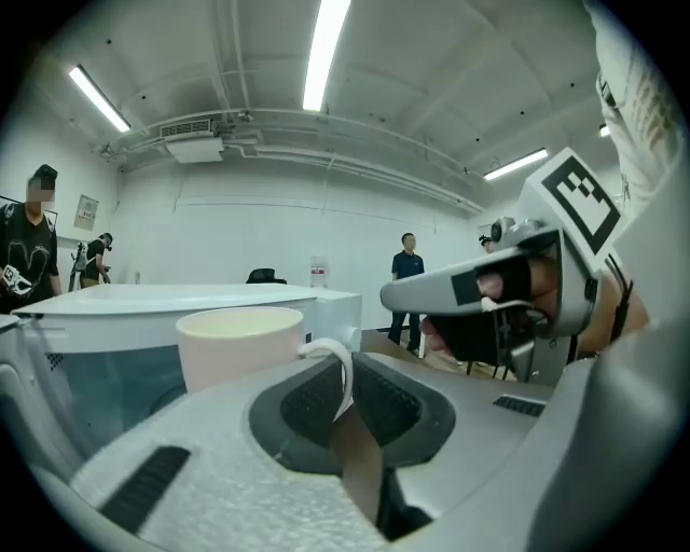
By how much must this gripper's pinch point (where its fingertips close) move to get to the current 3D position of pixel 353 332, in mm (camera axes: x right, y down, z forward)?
(5, 44, 149)

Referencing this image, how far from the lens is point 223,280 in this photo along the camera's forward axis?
2096mm

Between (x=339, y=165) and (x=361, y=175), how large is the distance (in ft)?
1.353

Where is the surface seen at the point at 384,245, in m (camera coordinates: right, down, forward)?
(0.691, -0.503, 2.828)

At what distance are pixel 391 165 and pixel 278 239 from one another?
2.437m

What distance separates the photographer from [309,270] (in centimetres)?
245.8

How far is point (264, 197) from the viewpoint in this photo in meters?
2.283

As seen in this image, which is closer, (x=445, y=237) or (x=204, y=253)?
(x=204, y=253)

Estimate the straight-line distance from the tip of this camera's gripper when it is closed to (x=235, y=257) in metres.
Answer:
2.638

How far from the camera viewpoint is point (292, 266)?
238.7cm

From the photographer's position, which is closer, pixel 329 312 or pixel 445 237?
pixel 329 312

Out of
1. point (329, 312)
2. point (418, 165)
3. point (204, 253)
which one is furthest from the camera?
point (418, 165)

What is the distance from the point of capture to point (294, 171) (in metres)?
2.415

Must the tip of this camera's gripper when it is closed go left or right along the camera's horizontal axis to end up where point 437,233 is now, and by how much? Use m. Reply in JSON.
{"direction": "right", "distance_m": 1.985}

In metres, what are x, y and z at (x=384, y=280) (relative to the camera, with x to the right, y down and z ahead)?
(0.683, 0.129, 2.813)

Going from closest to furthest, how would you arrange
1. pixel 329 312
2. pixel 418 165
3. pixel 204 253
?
pixel 329 312 < pixel 204 253 < pixel 418 165

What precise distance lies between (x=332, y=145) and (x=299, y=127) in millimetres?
674

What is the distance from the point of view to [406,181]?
249.0 centimetres

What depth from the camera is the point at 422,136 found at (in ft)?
7.724

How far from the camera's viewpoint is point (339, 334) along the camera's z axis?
9.91 inches

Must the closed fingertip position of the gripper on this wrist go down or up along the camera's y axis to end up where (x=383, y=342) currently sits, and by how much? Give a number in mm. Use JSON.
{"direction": "down", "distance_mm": 247}

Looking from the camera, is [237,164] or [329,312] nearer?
[329,312]

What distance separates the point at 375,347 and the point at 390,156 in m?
3.339

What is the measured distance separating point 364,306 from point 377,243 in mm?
1123

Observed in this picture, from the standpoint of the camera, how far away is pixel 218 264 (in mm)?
2077

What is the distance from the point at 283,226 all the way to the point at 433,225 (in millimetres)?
3009

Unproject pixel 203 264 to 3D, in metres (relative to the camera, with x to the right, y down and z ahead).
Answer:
(-2.145, -0.133, 2.004)
